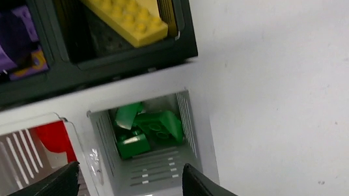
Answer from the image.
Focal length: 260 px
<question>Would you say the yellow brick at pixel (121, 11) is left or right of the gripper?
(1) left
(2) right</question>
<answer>1</answer>
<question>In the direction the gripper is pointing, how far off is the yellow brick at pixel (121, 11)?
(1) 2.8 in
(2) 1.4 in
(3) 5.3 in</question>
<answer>3</answer>
